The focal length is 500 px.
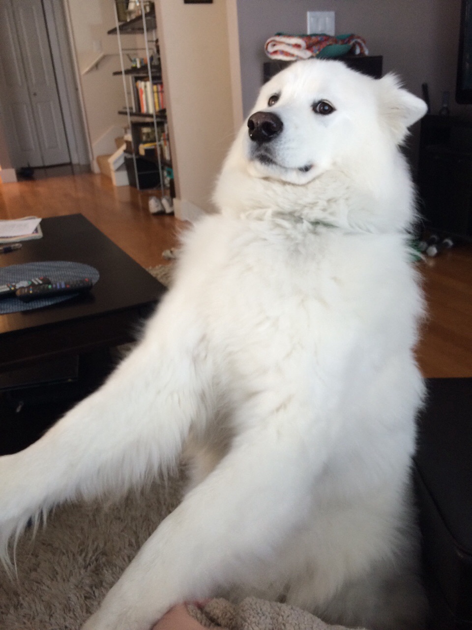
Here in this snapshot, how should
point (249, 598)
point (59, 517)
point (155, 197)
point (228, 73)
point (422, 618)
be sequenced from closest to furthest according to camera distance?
point (249, 598)
point (422, 618)
point (59, 517)
point (228, 73)
point (155, 197)

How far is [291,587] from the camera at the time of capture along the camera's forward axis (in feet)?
3.15

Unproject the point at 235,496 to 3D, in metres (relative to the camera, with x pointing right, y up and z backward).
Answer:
(0.00, -0.29, -0.81)

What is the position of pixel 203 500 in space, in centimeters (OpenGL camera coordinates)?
(-5, -30, -81)

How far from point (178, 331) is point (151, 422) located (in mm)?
192

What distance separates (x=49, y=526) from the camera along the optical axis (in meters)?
1.36

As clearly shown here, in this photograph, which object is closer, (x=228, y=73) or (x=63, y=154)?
(x=228, y=73)

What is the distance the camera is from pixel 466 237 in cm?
303

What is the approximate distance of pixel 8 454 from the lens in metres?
1.48

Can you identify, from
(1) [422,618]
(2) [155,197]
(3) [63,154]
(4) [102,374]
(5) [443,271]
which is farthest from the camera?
(3) [63,154]

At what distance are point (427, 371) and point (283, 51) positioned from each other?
6.46ft

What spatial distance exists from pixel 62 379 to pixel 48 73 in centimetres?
739

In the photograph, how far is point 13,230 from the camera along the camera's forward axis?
215 centimetres

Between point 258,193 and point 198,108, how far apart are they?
3.38m

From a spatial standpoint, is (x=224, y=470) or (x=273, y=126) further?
(x=273, y=126)

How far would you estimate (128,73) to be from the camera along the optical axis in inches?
213

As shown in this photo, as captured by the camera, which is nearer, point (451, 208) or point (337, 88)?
point (337, 88)

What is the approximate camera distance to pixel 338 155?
1.04 m

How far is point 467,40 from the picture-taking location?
279cm

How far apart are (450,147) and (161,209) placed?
8.30 feet

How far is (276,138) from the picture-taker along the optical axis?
3.38 ft

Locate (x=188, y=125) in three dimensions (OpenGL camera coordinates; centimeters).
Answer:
(-39, 154, -411)

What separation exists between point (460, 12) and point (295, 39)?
3.63 feet
